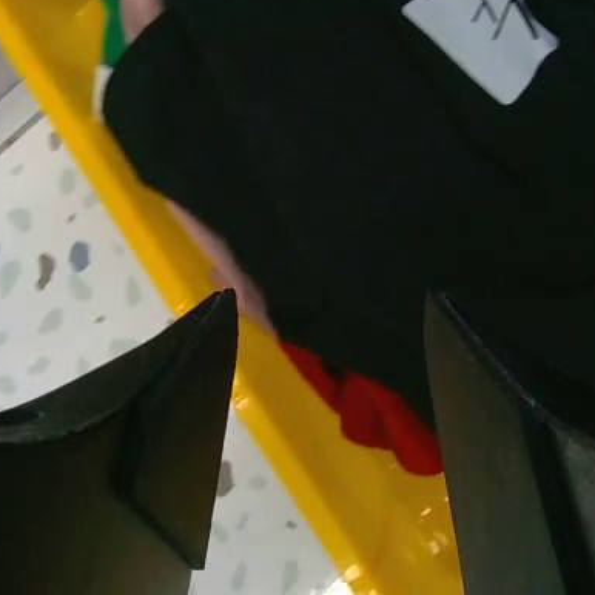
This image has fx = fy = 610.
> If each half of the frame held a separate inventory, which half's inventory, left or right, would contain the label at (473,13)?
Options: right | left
right
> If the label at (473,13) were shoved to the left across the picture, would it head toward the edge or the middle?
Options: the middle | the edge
the middle
